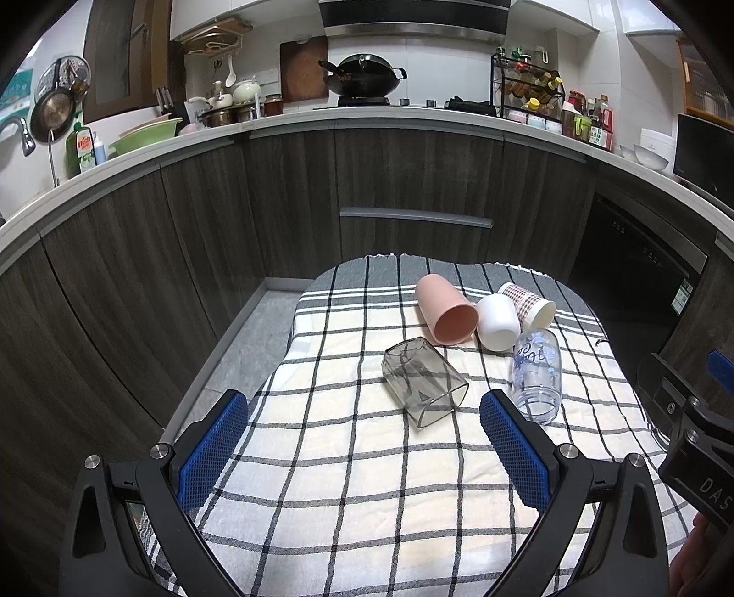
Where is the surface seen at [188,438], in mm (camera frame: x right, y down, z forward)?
(-55, 39, 69)

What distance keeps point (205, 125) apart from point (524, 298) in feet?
5.622

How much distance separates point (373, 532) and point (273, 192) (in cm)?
115.3

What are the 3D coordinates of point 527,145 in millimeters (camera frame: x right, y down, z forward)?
(581, -592, 749)

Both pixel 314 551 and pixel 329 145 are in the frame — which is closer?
pixel 314 551

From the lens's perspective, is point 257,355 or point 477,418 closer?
point 477,418

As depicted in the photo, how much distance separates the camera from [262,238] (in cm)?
118.5

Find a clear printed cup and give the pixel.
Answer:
(537, 373)

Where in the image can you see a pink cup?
(445,316)

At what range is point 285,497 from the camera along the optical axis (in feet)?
0.773

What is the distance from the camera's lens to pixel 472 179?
887 mm

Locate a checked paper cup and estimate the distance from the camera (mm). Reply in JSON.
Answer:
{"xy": [527, 305], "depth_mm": 391}

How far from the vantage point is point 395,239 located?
43.05 inches

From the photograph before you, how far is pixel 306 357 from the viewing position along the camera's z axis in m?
0.399

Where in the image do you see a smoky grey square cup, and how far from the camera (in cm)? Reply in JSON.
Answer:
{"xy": [425, 382], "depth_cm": 29.7}

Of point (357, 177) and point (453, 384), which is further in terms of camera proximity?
point (357, 177)

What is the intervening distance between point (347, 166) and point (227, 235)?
1.709 feet

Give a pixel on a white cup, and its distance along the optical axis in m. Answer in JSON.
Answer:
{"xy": [498, 322], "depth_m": 0.367}

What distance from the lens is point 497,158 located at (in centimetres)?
81.1

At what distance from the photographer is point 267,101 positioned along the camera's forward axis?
110.8 cm

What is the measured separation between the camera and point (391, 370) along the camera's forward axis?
1.066ft

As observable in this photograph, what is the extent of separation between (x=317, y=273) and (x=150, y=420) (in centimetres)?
92.1

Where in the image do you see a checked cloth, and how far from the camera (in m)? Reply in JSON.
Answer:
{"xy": [349, 477], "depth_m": 0.260}
